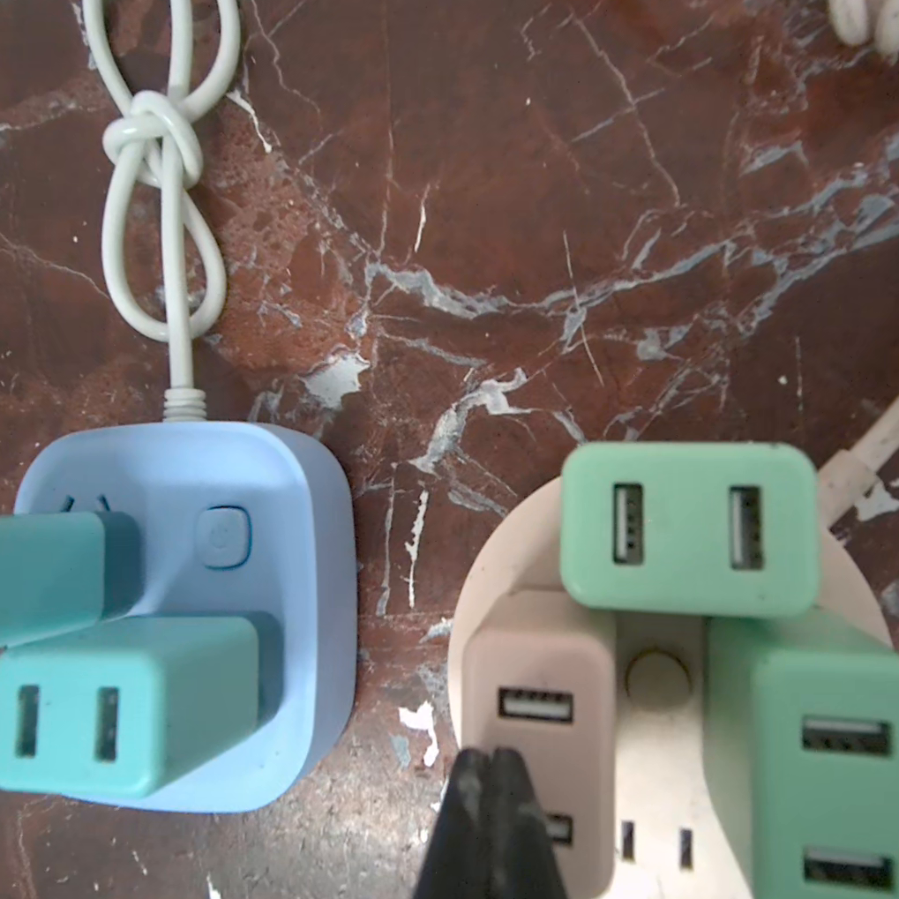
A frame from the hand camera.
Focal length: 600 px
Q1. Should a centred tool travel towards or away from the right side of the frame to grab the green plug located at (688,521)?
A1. towards

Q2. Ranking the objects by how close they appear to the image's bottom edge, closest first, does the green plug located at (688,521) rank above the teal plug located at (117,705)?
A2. no

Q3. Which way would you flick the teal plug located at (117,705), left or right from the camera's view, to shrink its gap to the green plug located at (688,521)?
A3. right

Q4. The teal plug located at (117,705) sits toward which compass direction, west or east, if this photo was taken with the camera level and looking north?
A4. west

